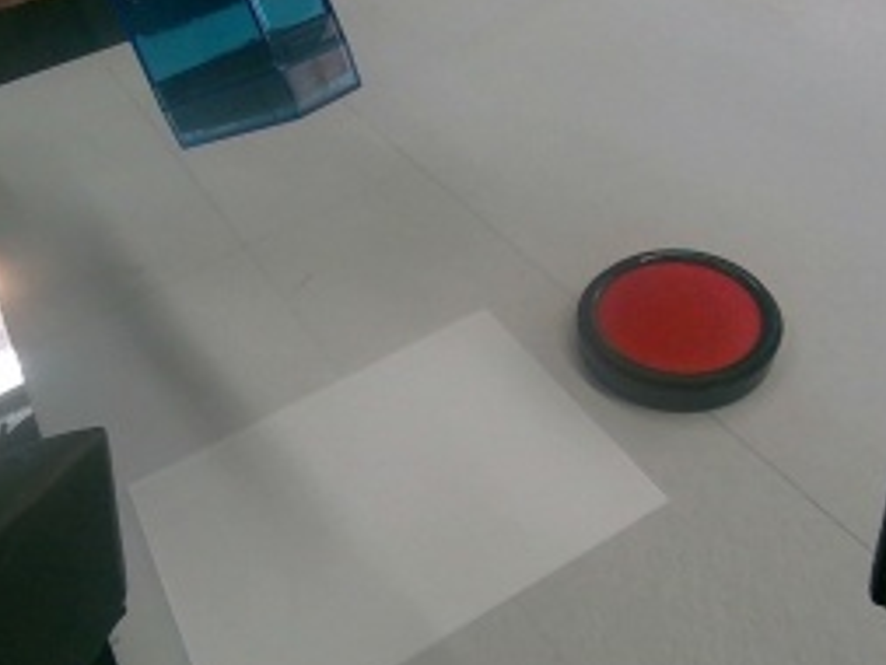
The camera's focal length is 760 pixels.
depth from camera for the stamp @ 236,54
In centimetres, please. 16.0 cm
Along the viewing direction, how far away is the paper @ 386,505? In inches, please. 9.7 in
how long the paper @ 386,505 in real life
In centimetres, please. 14.6 cm
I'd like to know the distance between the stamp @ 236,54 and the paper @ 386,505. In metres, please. 0.140 m
